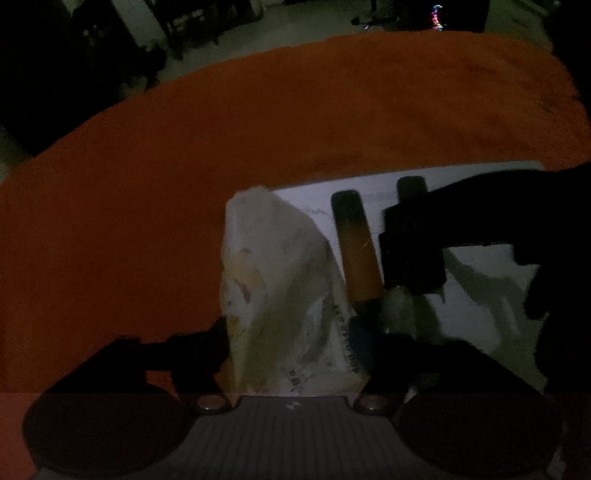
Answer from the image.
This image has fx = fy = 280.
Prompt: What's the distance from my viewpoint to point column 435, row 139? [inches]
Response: That's 12.3in.

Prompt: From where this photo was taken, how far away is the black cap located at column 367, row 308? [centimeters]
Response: 20.0cm from the camera.

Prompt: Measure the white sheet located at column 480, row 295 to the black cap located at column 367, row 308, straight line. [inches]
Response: ~4.2in

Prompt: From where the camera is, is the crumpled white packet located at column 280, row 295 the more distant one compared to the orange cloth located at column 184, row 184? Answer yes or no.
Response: No.

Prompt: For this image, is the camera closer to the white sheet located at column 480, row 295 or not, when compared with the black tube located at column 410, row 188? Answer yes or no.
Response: Yes.

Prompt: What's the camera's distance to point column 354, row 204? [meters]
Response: About 0.233m.

